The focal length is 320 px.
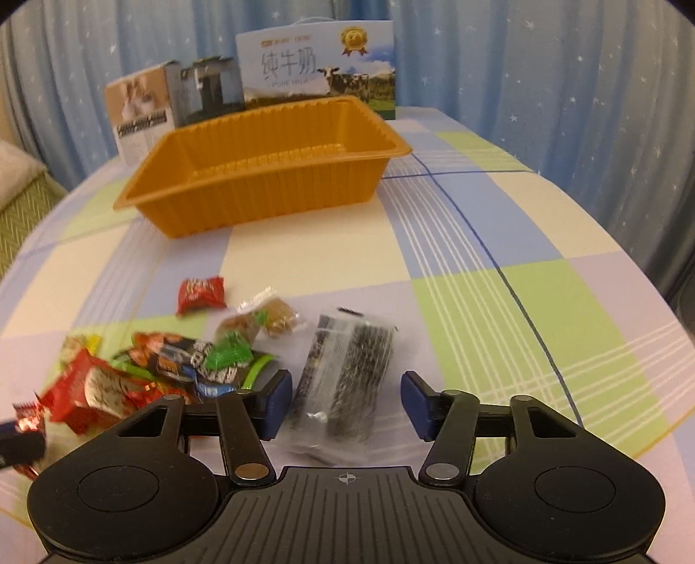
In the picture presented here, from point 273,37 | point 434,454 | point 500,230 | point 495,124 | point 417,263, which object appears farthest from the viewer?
point 495,124

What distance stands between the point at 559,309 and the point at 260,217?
0.271 m

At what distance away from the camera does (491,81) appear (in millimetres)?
594

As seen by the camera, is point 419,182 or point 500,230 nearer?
point 500,230

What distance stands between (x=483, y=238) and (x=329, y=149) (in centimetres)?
25.2

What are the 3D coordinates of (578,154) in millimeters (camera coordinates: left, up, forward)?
(-674, 427, 700)

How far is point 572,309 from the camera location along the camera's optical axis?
19.9 cm

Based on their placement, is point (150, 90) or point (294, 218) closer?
point (294, 218)

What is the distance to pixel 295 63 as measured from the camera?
0.447m

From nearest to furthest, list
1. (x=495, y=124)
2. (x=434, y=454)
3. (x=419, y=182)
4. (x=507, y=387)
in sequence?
(x=434, y=454), (x=507, y=387), (x=419, y=182), (x=495, y=124)

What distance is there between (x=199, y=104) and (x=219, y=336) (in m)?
0.527

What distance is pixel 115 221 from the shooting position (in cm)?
33.7

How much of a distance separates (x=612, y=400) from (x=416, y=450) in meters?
0.132

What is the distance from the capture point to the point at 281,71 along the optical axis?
17.84 inches

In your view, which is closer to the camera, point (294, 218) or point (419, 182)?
point (294, 218)

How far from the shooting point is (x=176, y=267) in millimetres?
258

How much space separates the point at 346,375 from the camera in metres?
0.138

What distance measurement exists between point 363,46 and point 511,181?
35.6cm

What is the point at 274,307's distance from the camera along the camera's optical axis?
20.3 cm

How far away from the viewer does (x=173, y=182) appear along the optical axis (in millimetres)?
339

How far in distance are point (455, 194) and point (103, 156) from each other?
4.225 feet

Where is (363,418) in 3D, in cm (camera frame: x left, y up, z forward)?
(-0.6, -4.9, 12.9)

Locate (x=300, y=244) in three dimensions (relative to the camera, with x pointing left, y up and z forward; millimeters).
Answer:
(39, 47, 269)
